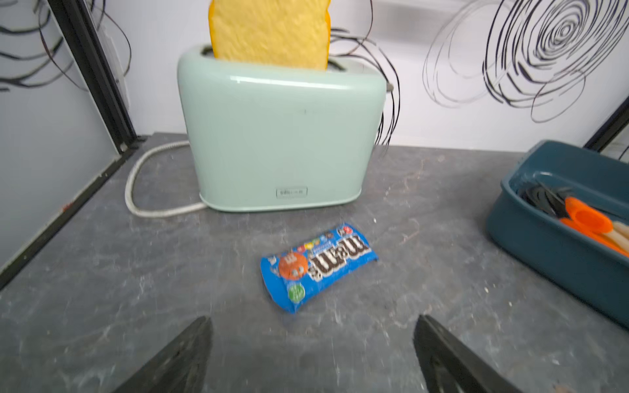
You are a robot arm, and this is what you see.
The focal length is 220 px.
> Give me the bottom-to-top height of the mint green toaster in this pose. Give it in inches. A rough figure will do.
Roughly 6 inches
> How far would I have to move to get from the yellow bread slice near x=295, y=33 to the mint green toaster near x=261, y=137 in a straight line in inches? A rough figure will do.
Roughly 4 inches
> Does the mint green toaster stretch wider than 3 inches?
Yep
